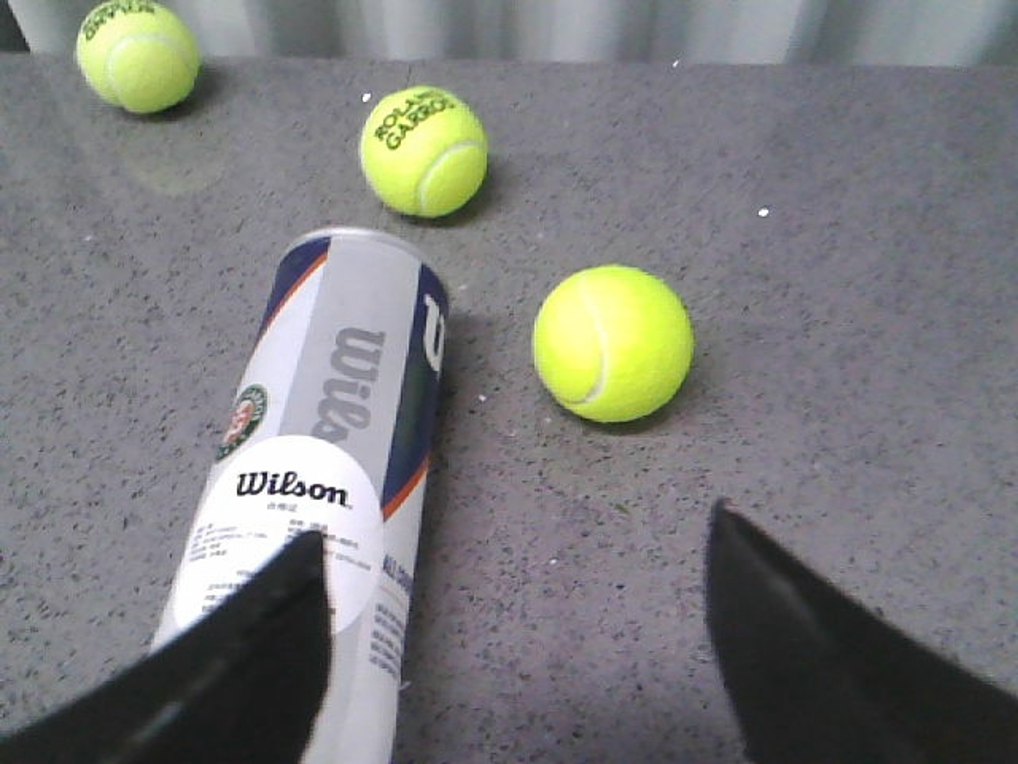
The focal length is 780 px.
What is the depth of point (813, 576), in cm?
9.4
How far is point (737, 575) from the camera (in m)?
0.100
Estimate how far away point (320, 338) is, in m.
0.284
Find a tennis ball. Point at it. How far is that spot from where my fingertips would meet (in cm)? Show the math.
Where the fingertips would meet: pixel (524, 578), depth: about 11.7 cm
Tennis ball: pixel (613, 333), depth: about 30.9 cm
Forward = object depth - fingertip depth = 30.9 - 11.7 = 19.2 cm
Right of the fingertips: about 4.0 cm
Down from the fingertips: about -4.4 cm
Total distance = sqrt(forward^2 + right^2 + down^2) = sqrt(19.2^2 + 4.0^2 + (-4.4)^2) = 20.1 cm
